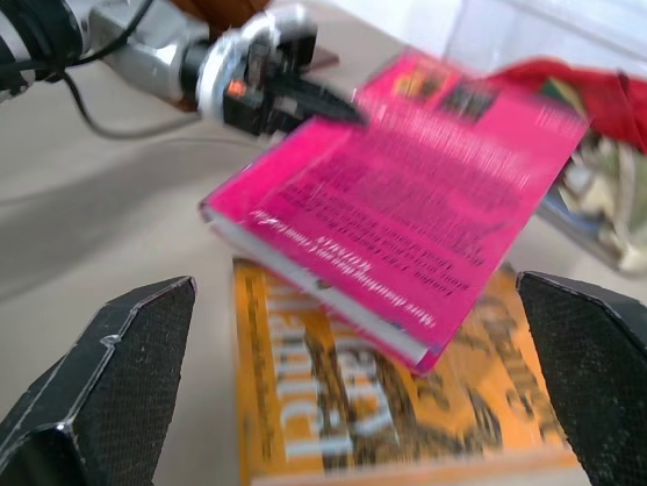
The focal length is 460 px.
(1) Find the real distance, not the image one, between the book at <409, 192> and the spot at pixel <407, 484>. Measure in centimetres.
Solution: roughly 17.2 cm
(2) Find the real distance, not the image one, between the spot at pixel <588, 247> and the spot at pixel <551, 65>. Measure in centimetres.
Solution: roughly 18.3 cm
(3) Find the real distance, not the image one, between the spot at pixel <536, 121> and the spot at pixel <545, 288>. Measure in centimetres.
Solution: roughly 27.7 cm
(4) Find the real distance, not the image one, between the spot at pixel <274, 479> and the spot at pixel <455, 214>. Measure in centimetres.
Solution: roughly 17.7 cm
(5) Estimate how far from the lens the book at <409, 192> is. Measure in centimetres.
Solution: Around 28.8 cm.
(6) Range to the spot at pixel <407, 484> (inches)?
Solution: The depth is 10.4 in.
